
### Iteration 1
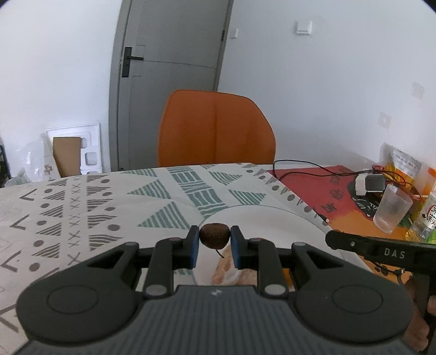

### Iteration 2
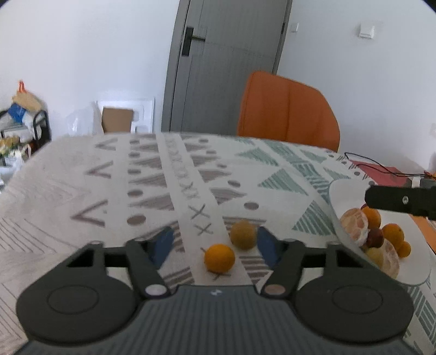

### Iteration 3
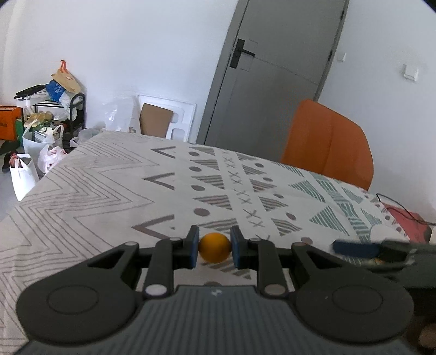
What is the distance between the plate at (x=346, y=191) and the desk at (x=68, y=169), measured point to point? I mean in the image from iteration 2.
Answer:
Roughly 0.405 meters
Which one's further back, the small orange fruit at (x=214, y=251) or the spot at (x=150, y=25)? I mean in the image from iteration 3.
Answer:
The spot at (x=150, y=25)
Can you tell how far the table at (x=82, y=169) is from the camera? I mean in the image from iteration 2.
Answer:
Roughly 0.234 meters
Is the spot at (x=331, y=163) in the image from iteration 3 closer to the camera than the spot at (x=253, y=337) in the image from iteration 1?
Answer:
No
